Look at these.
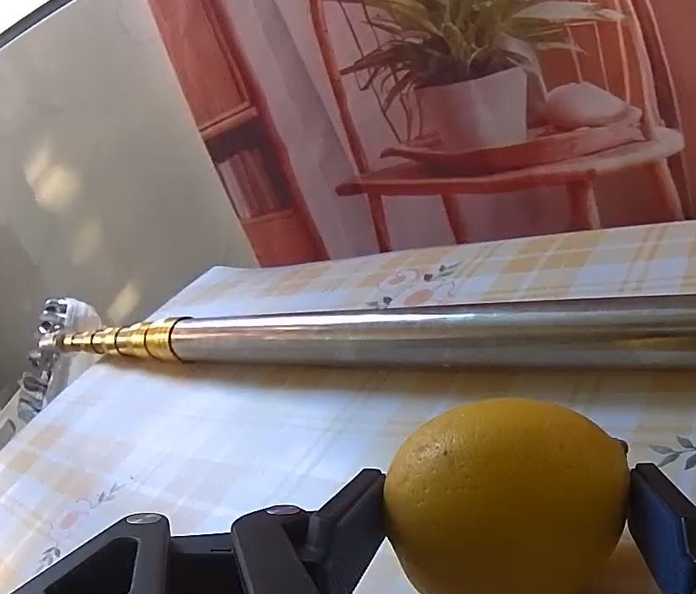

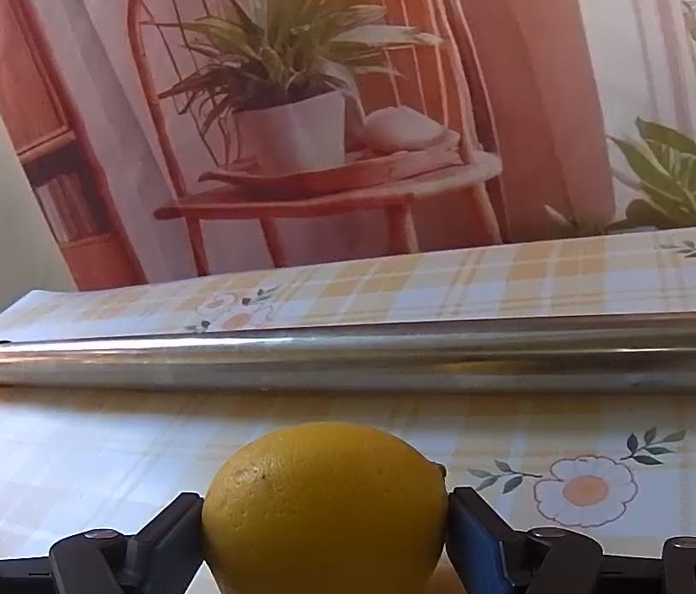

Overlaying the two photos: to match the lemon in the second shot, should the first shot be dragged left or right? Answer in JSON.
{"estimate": "left"}
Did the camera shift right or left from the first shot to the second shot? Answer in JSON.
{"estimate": "right"}
